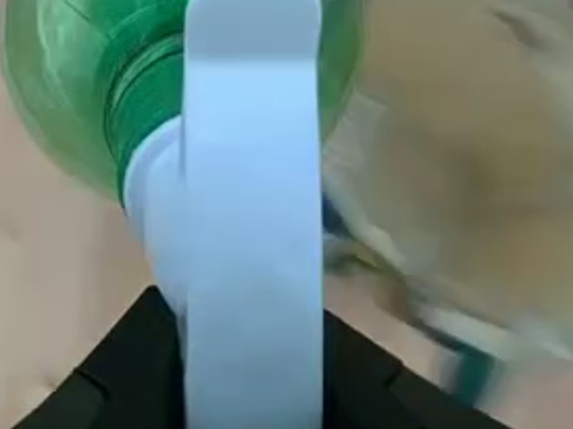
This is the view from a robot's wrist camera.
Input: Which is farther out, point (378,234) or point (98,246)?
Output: Point (98,246)
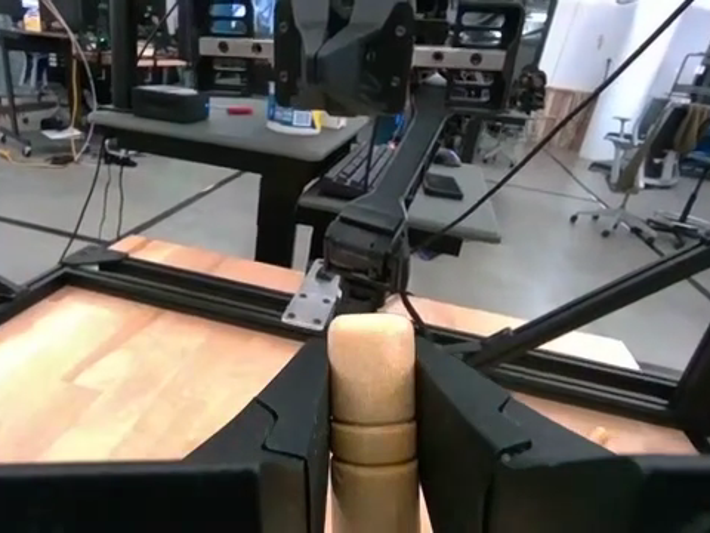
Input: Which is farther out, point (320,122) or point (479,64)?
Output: Point (320,122)
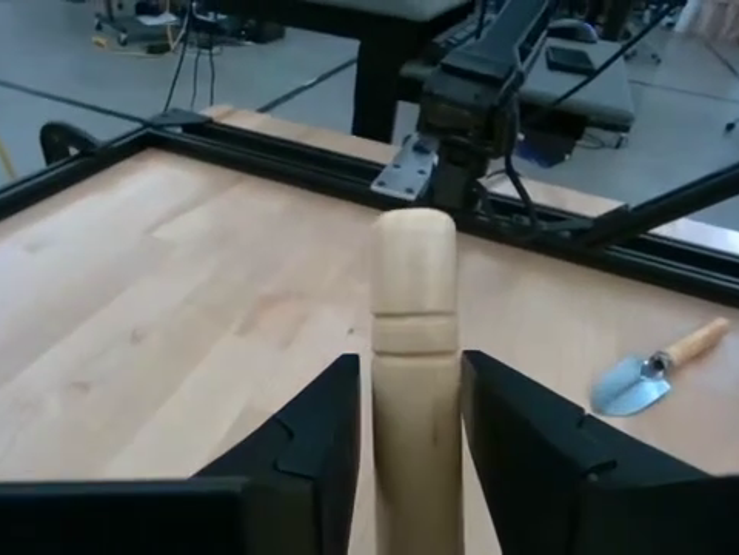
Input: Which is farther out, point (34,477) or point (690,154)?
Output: Point (690,154)
